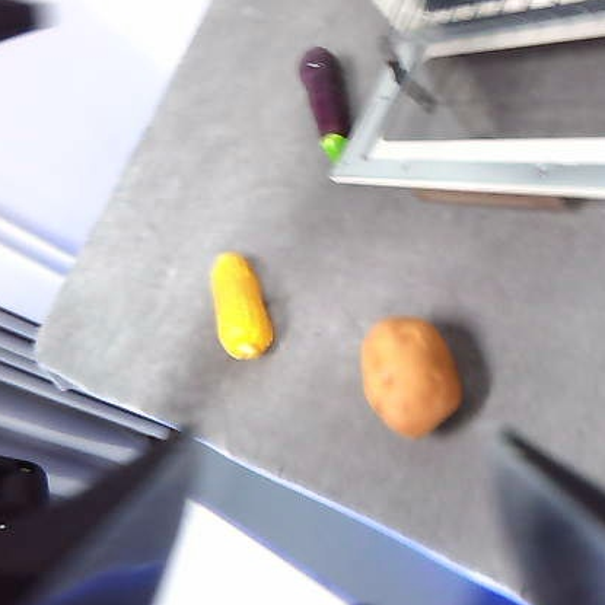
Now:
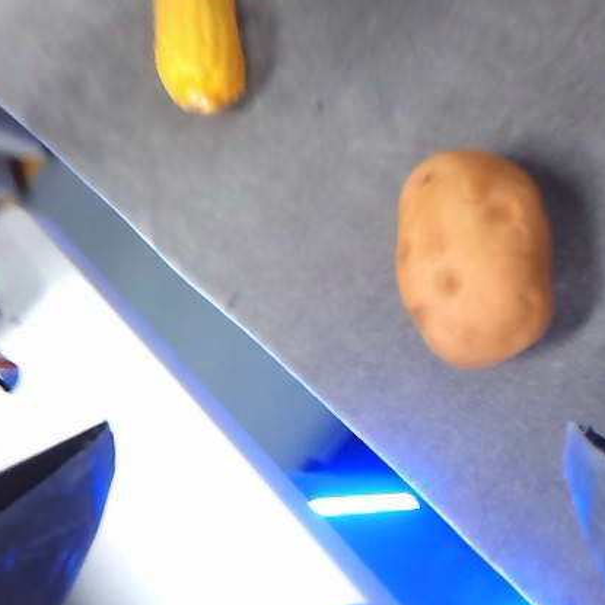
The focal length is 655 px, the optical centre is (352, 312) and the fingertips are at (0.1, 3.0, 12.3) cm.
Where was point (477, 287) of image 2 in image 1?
[403, 377]
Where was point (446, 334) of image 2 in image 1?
[394, 410]
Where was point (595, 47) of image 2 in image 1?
[455, 255]
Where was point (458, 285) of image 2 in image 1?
[393, 379]
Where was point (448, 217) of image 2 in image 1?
[382, 348]
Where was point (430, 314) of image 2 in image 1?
[383, 402]
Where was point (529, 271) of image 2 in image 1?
[431, 362]
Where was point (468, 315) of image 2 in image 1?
[403, 394]
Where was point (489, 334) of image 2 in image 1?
[417, 403]
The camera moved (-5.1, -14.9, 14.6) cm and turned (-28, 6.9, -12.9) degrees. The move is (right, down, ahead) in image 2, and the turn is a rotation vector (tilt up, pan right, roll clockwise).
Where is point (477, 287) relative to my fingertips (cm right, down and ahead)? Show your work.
Match in image 1: (403, 377)
Lens distortion: small
With the camera's turn undone = (403, 377) rotated by (28, -6.9, 12.9) degrees = (345, 47)
Parallax in y = 47 - 287 = -240 px
Pixels from centre = 47 - 312 = -265 px
Depth = (focal length * move down - pixels from centre * move ahead) / parallax = (655 * (-14.9) - (-265) * 14.6) / (-240) = (-9759.5 - (-3869)) / (-240) = -5890.5 / (-240) = 24.5 cm
Right of the camera = (x - centre x) * depth / focal length = (477 - 352) * 24.5 / 655 = 4.7 cm
Down from the camera = (y - centre y) * depth / focal length = (287 - 312) * 24.5 / 655 = -0.9 cm
Offset = (right, down, depth) - fingertips = (4.7, -0.9, 24.5) - (0.1, 3.0, 12.3) = (4.6, -3.9, 12.2) cm
Between the fingers? no
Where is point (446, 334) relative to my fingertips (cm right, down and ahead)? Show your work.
Match in image 1: (394, 410)
Lens distortion: small
With the camera's turn undone = (394, 410) rotated by (28, -6.9, 12.9) degrees = (328, 81)
Parallax in y = 81 - 334 = -253 px
Pixels from centre = 81 - 312 = -231 px
Depth = (focal length * move down - pixels from centre * move ahead) / parallax = (655 * (-14.9) - (-231) * 14.6) / (-253) = (-9759.5 - (-3372.6)) / (-253) = -6386.9 / (-253) = 25.2 cm
Right of the camera = (x - centre x) * depth / focal length = (446 - 352) * 25.2 / 655 = 3.6 cm
Down from the camera = (y - centre y) * depth / focal length = (334 - 312) * 25.2 / 655 = 0.8 cm
Offset = (right, down, depth) - fingertips = (3.6, 0.8, 25.2) - (0.1, 3.0, 12.3) = (3.5, -2.2, 12.9) cm
Between the fingers? no
